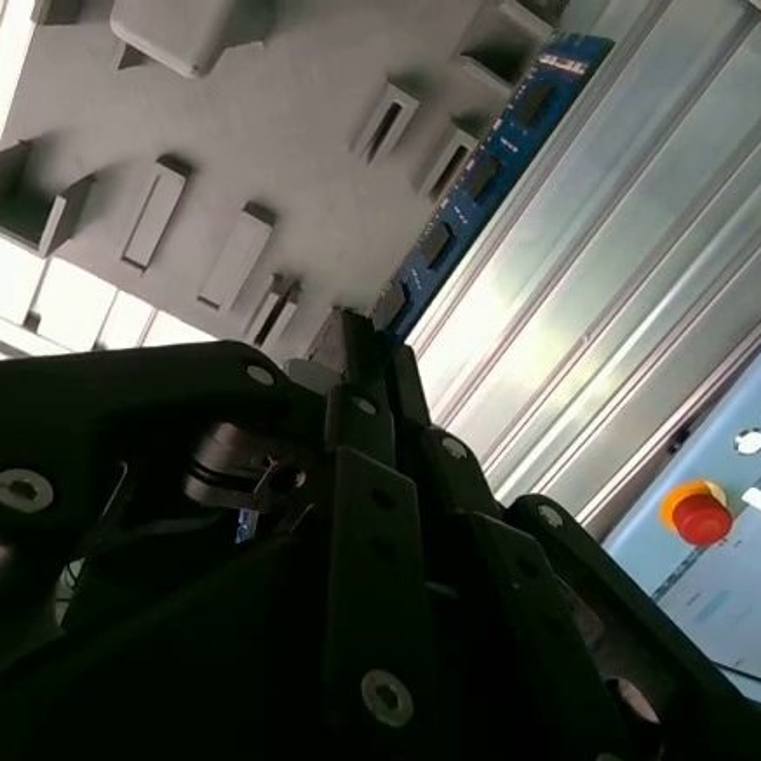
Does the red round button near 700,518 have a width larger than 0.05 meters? No
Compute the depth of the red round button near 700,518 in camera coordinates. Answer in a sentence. The red round button near 700,518 appears at a camera distance of 38.1 centimeters.
